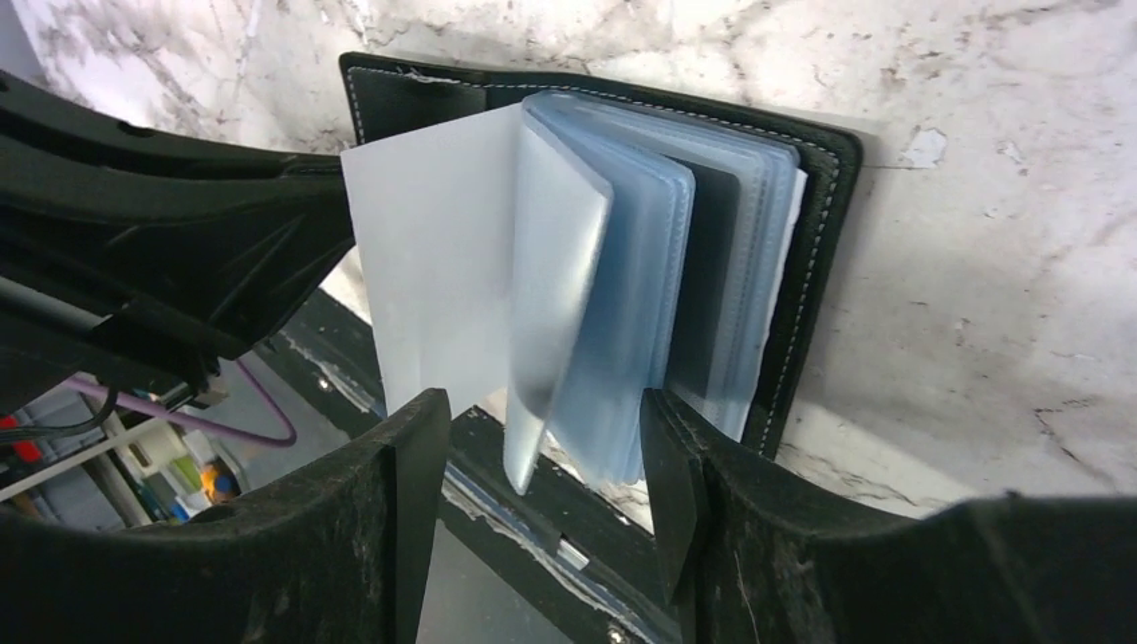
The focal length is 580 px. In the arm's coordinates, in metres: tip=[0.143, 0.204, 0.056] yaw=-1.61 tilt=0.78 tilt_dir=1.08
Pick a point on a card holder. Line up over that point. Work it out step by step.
Card holder: pixel (408, 94)
Where the gripper would land: (546, 397)
Error right in the picture ≈ -0.092 m
Error up in the picture ≈ 0.058 m
Picture right, in the arm's axes = (cos(yaw), sin(yaw)) = (cos(-1.61), sin(-1.61)) = (-0.039, -0.999)
Picture up, in the arm's axes = (-sin(yaw), cos(yaw)) = (0.999, -0.039)
Move = error right * picture right + error up * picture up = -0.092 * (-0.039, -0.999) + 0.058 * (0.999, -0.039) = (0.062, 0.090) m
Target = tip + move = (0.143, 0.204) + (0.062, 0.090) = (0.205, 0.294) m
Distance to move = sqrt(0.062^2 + 0.090^2) = 0.109 m
Already lined up (within 0.02 m)? 0.109 >= 0.02, so no
